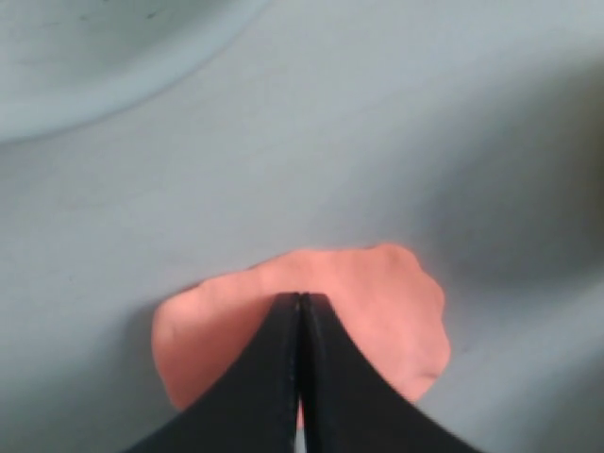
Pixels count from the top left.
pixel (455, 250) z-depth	12.2 centimetres
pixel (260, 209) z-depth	11.6 centimetres
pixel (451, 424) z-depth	13.3 centimetres
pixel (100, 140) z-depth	11.0 centimetres
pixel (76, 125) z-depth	10.9 centimetres
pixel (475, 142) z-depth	11.7 centimetres
